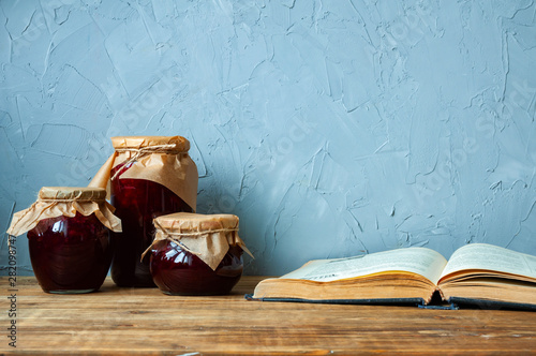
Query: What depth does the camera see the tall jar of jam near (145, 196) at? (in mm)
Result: The camera is 853 millimeters from the tall jar of jam near (145, 196).
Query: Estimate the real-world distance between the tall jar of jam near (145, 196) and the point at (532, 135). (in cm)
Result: roughly 46.2 centimeters
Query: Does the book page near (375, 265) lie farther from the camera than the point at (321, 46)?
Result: no
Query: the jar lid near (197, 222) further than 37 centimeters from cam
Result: yes
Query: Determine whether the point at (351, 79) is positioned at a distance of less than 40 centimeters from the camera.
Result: no
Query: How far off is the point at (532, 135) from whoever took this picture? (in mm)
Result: It's roughly 963 millimeters from the lens.
